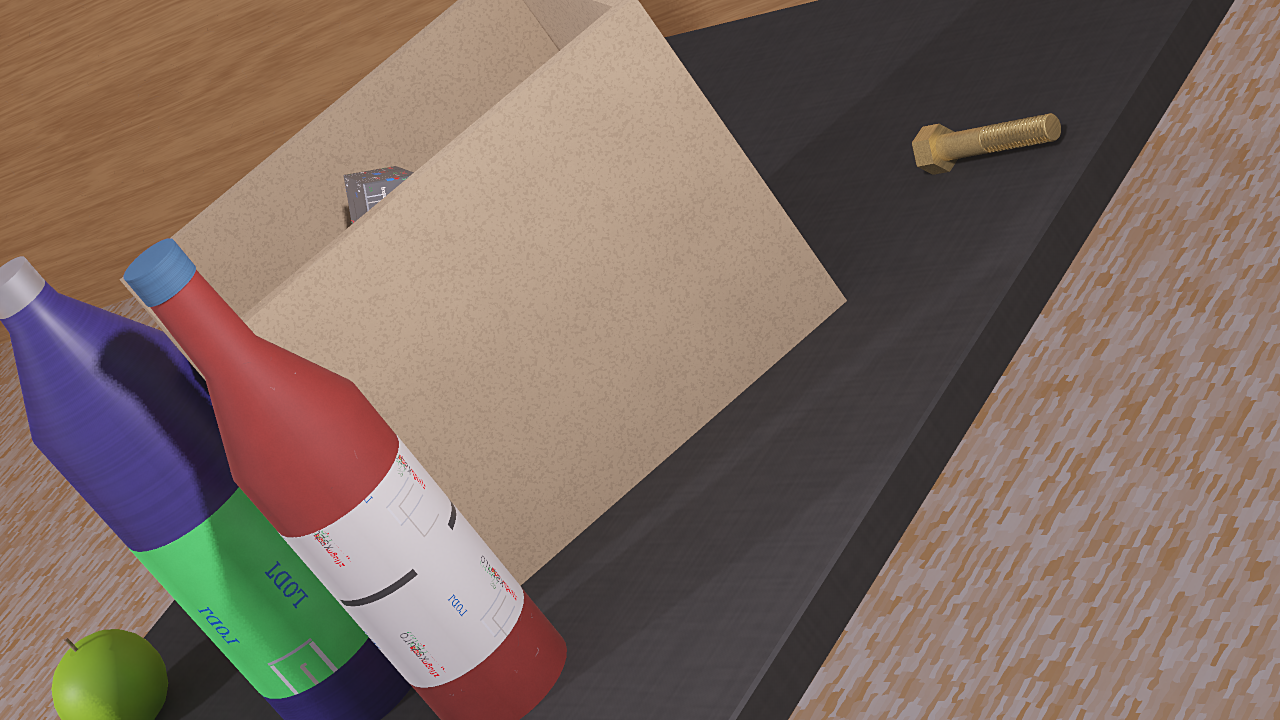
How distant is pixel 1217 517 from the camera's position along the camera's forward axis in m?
2.676

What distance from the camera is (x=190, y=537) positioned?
134.7 cm

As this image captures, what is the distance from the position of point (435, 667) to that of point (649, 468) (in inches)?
7.83

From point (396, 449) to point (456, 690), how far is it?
5.14 inches

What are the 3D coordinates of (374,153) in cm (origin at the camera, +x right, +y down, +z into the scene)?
(-15.8, -12.3, 154.2)

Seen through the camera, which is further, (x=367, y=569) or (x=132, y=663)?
(x=132, y=663)

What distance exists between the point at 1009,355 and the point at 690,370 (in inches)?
7.11

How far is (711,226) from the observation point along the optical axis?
142.7 cm

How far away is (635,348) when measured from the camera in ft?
4.683

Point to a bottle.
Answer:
[184,500]

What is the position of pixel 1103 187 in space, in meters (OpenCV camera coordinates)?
(0.257, -0.096, 1.443)

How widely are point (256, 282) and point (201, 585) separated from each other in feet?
0.777

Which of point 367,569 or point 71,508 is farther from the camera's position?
point 71,508

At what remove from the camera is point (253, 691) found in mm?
1522

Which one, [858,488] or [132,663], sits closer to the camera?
[858,488]

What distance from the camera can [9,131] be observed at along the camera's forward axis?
5.027 m

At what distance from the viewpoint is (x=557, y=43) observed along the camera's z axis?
1.560 meters

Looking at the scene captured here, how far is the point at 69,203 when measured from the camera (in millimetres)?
5108
